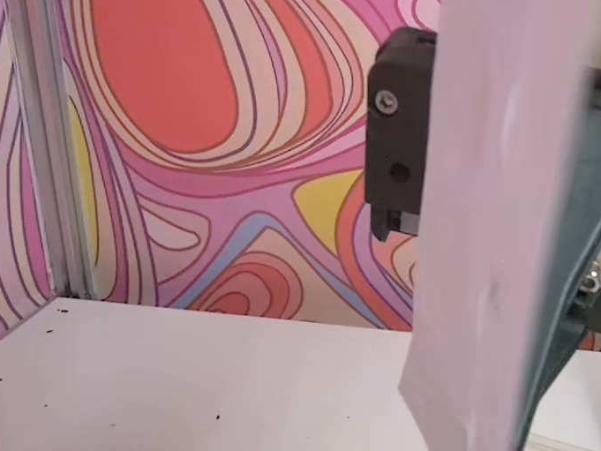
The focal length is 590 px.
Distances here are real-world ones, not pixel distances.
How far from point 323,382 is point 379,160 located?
521 millimetres

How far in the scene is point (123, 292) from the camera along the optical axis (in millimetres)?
924

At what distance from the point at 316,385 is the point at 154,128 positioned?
1.210ft

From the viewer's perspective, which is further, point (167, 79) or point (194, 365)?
point (167, 79)

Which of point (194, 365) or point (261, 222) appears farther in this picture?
point (261, 222)

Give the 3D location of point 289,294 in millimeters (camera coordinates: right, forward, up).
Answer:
(-7, 848, -88)

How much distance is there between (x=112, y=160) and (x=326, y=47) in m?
0.312

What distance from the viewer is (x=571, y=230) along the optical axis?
11.8cm

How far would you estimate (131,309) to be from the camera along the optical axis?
830 mm

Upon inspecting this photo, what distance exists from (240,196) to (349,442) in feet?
1.153

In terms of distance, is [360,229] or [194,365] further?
[360,229]

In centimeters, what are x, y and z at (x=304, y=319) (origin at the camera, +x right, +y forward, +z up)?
(1.4, 85.7, -12.3)

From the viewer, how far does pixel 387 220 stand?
196 mm

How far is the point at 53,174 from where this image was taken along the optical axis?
0.863 meters

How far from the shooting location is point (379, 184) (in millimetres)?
184

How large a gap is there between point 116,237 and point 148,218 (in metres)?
0.056

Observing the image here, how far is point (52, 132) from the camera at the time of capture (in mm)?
832

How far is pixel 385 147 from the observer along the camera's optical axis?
0.572ft

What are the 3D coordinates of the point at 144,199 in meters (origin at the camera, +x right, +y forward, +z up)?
(-0.185, 0.862, 0.031)

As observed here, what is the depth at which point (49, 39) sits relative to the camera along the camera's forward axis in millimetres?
816

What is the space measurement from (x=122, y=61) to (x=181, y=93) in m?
0.075
